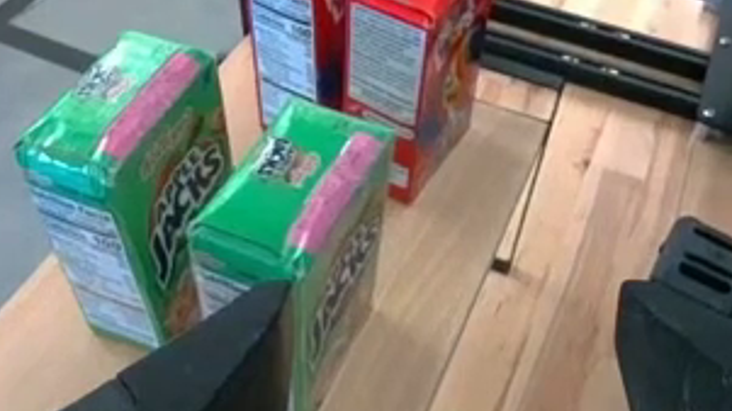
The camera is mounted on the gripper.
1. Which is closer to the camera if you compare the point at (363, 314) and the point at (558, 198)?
point at (363, 314)
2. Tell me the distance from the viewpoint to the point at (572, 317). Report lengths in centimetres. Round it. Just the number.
55
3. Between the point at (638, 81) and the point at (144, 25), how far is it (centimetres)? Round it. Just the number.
167
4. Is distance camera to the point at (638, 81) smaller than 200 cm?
Yep.
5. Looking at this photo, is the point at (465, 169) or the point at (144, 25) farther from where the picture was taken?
point at (144, 25)
